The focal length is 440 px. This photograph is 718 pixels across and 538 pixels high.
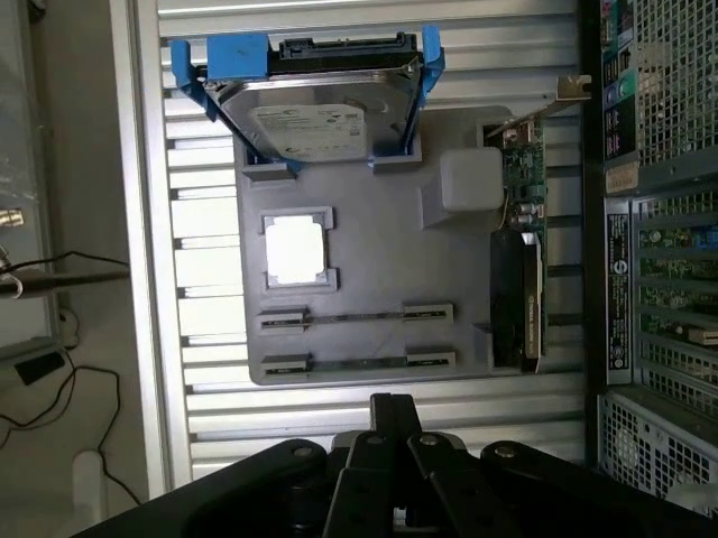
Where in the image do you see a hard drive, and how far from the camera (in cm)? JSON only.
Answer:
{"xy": [315, 118], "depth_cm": 23.9}

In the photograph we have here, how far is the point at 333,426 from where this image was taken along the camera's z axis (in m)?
0.359

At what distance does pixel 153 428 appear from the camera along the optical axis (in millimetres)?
358

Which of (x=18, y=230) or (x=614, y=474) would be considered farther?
(x=18, y=230)

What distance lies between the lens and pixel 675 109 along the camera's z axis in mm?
253

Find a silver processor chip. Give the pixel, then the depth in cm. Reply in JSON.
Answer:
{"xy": [297, 250], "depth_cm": 33.2}

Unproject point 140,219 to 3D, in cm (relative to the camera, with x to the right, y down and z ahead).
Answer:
(-17.4, -4.4, 35.2)

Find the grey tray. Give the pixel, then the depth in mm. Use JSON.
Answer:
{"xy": [370, 258], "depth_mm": 344}

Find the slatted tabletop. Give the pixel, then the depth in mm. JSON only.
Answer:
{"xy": [259, 416], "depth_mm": 359}

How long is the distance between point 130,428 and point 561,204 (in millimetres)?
1323

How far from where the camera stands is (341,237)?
1.128ft

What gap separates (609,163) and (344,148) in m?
0.195

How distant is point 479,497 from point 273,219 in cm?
28.1

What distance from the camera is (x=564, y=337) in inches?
13.88

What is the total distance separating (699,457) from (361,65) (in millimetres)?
277

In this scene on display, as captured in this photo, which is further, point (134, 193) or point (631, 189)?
point (134, 193)

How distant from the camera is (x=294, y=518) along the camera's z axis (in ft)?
0.320

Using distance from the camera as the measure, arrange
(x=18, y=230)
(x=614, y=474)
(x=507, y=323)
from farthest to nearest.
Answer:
(x=18, y=230)
(x=614, y=474)
(x=507, y=323)

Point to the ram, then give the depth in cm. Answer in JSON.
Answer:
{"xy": [357, 361], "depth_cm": 34.8}

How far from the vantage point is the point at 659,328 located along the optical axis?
303 millimetres

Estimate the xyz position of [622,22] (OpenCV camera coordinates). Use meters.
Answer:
(0.181, -0.172, 0.299)

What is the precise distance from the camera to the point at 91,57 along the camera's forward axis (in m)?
1.187
